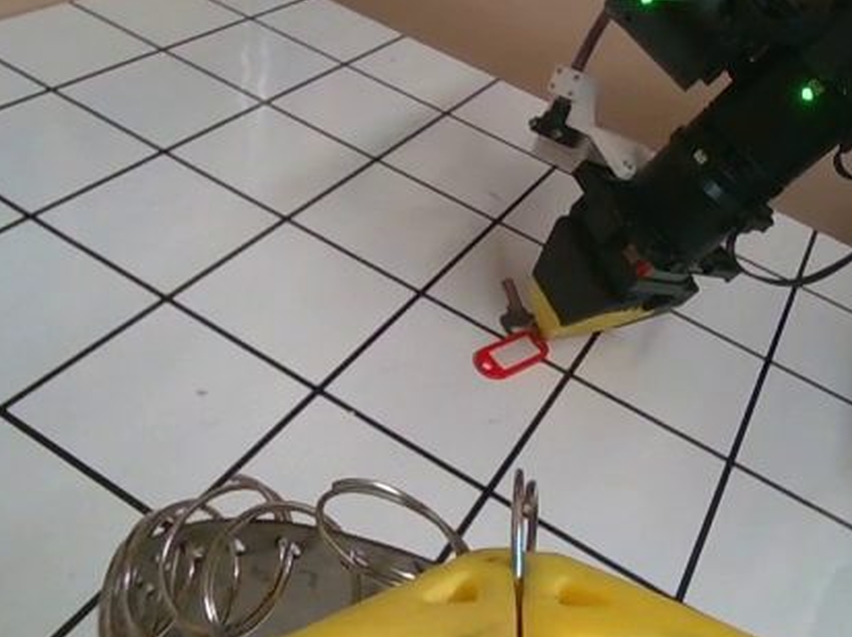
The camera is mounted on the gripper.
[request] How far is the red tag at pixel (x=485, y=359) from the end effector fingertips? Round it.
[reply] 14in
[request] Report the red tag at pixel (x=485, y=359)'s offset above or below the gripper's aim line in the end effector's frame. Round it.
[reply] 6in down
